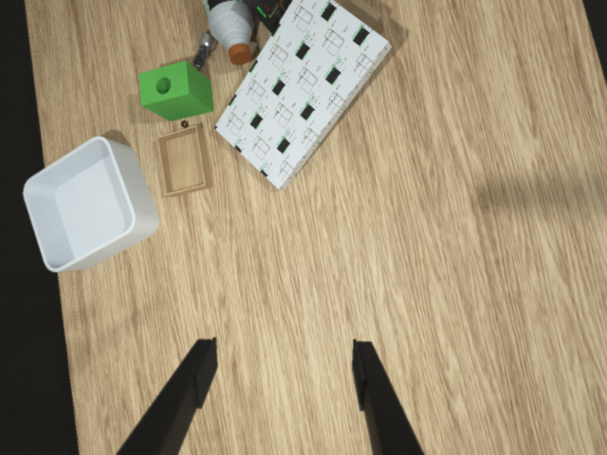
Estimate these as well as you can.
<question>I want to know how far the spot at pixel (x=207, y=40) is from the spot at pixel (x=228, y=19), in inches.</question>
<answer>2.5 inches.</answer>
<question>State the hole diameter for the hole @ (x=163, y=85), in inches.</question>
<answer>0.9 inches.</answer>
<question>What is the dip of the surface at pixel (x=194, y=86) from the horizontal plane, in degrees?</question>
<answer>90°.</answer>
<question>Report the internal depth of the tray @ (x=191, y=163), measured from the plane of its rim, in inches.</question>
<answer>0.7 inches.</answer>
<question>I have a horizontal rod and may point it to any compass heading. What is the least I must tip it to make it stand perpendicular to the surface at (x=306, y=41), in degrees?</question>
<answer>78°.</answer>
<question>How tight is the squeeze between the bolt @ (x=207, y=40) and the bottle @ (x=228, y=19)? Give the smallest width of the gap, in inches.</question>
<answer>0.3 inches.</answer>
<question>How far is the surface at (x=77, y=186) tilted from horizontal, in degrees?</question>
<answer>0°.</answer>
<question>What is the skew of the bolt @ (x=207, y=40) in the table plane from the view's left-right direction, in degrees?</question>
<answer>67°.</answer>
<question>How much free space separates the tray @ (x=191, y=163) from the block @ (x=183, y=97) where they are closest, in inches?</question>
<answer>0.9 inches.</answer>
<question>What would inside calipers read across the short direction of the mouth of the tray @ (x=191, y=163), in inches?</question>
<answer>2.5 inches.</answer>
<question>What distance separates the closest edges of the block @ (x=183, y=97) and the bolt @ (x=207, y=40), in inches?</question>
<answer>0.7 inches.</answer>
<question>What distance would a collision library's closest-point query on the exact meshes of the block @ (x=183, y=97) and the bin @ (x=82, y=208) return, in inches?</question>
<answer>3.1 inches.</answer>
